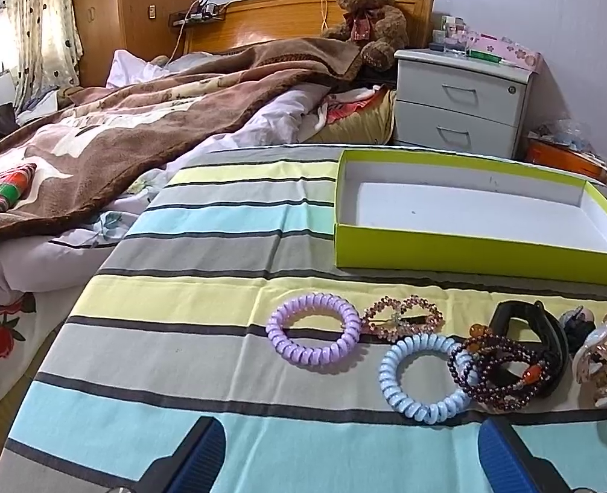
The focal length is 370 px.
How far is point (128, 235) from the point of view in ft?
1.054

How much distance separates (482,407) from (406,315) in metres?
0.073

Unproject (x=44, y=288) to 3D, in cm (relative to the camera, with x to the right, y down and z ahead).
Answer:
(-36.8, 3.7, 43.2)

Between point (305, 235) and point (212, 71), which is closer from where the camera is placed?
point (305, 235)

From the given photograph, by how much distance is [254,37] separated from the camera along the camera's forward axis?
173.5cm

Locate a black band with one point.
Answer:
(538, 326)

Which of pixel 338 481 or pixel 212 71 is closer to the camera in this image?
pixel 338 481

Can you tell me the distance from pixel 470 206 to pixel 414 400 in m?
0.225

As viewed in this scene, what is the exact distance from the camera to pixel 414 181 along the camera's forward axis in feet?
1.187

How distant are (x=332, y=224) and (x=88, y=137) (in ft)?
2.600

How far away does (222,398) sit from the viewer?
176mm

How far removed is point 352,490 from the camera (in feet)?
0.432

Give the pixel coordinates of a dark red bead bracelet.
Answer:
(498,373)

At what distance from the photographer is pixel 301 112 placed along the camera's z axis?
86.4 cm

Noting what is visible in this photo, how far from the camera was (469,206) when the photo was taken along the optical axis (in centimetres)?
32.2

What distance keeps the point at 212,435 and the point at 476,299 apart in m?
0.191

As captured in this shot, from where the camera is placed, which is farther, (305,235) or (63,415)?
(305,235)

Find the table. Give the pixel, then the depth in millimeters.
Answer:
(235, 448), 152 millimeters

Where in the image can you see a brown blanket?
(54, 171)

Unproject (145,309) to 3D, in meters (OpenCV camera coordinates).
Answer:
(-0.109, 0.038, 0.236)

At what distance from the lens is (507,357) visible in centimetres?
16.5

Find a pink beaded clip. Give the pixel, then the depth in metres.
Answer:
[402, 315], 0.213 metres

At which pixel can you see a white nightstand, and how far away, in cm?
[461,98], 96.4 cm
